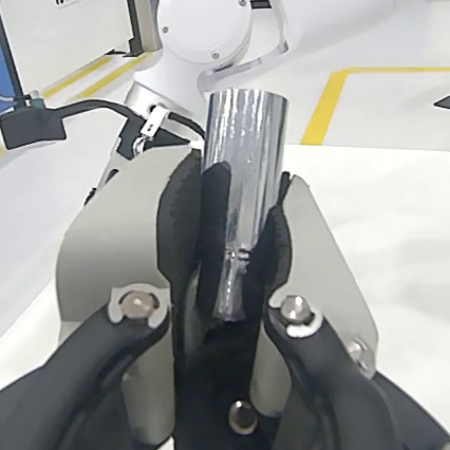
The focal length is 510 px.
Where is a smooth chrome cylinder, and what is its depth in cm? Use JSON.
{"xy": [244, 132], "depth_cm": 11.9}
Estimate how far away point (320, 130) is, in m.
2.42
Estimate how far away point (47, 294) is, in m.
0.54
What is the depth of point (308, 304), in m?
0.09
